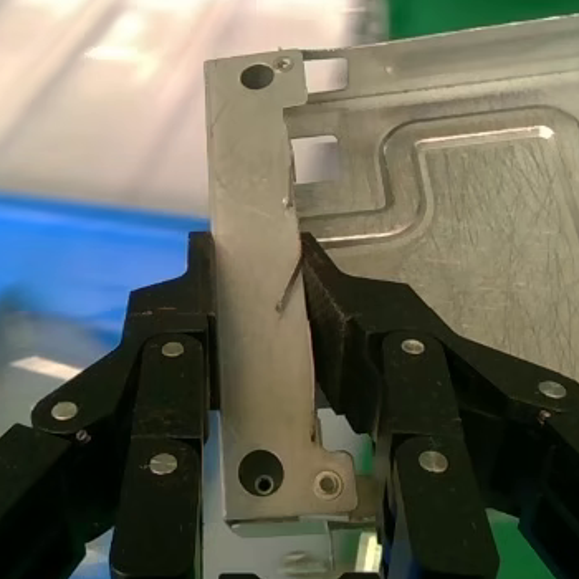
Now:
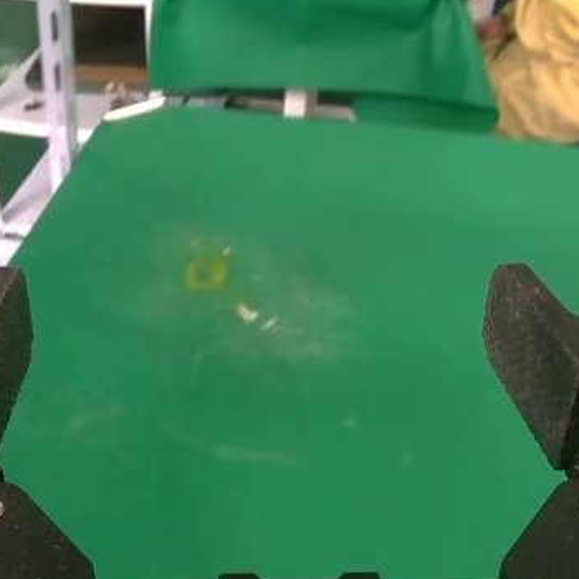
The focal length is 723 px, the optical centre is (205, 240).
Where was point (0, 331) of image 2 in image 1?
on the gripper
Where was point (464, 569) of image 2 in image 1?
out of view
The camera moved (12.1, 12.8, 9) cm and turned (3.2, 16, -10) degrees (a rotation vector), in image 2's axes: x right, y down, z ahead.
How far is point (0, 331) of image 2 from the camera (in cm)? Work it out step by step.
Match in image 1: it moves with the camera, so can't triangulate
Depth by eye ≈ 13.6 cm
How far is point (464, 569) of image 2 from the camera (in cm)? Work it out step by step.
Match in image 1: out of view, so can't triangulate
Depth by eye ≈ 39.9 cm
